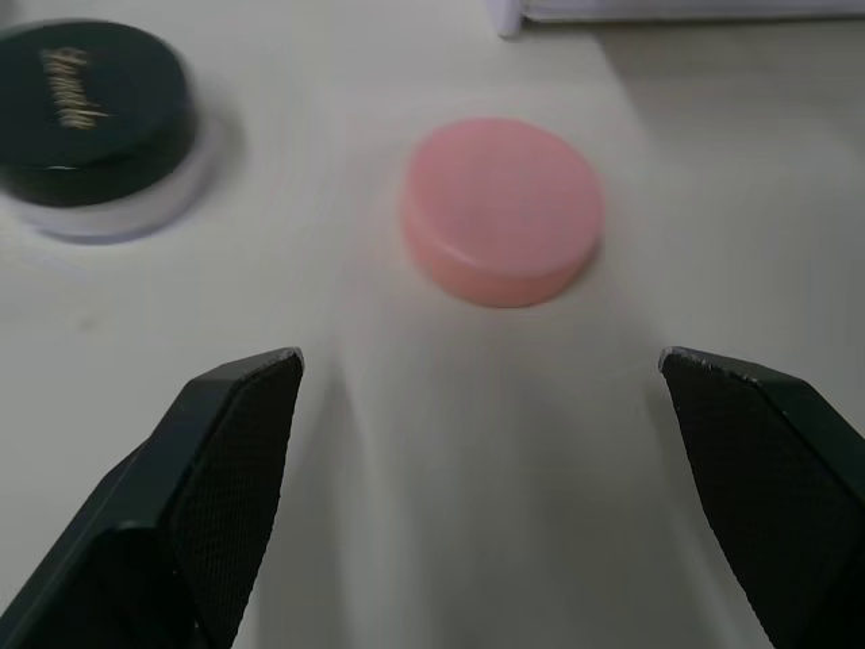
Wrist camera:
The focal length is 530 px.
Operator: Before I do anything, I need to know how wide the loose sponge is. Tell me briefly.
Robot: Width-wise, the loose sponge comes in at 2.0 inches.
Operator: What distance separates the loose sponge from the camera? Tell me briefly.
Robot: From the lens, the loose sponge is about 5.3 inches away.
